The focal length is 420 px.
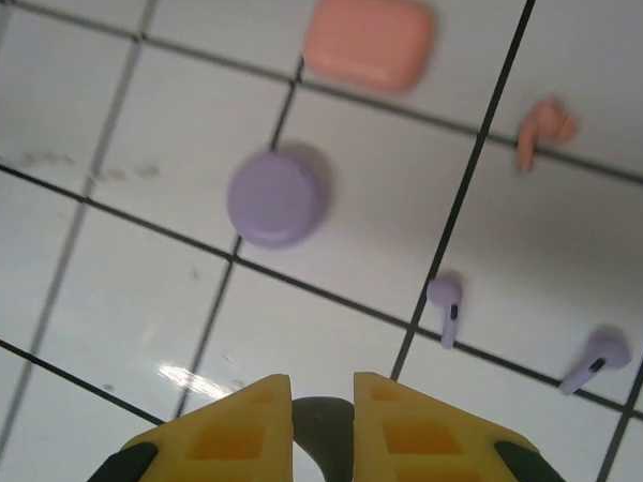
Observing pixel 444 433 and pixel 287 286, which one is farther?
pixel 287 286

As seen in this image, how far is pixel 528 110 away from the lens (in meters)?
0.202

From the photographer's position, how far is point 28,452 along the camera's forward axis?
245mm

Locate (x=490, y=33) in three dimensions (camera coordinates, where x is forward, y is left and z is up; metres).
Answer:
(0.207, -0.083, 0.102)

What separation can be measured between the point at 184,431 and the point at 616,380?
0.201m

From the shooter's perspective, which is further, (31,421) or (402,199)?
(31,421)

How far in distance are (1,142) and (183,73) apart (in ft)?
0.420

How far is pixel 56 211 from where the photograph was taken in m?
0.248

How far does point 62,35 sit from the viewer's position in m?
0.253

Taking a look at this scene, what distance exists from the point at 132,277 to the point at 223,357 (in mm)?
70

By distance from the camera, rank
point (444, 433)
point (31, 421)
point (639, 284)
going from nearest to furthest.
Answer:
point (444, 433), point (639, 284), point (31, 421)

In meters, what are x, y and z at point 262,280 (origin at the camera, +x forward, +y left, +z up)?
(0.223, 0.031, -0.021)

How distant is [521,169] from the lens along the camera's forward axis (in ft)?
0.662

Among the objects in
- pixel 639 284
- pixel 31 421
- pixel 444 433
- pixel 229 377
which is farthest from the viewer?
pixel 31 421

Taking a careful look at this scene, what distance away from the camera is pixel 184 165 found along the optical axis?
0.768 ft

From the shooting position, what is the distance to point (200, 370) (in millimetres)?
227

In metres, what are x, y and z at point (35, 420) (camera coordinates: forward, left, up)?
(0.245, 0.170, -0.107)

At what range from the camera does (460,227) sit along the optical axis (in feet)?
0.676

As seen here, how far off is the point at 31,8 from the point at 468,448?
332mm

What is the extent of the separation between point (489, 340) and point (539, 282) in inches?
1.41

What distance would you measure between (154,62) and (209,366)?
0.175 m

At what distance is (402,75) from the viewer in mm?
199

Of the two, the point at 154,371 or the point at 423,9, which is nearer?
the point at 423,9
